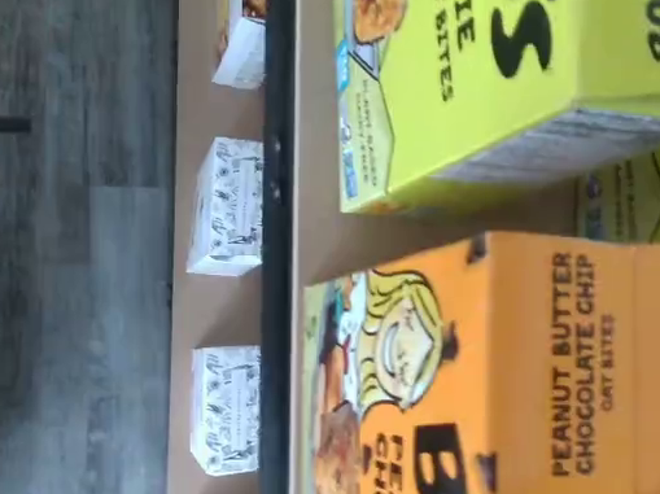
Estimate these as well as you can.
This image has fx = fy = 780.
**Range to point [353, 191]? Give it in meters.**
0.30 m.

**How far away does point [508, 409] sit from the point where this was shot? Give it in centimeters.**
16 cm.

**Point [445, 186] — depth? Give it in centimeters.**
26 cm.

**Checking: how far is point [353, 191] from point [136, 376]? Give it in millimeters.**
740 mm.

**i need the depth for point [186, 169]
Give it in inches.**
37 in.

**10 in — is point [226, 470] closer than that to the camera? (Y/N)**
N.

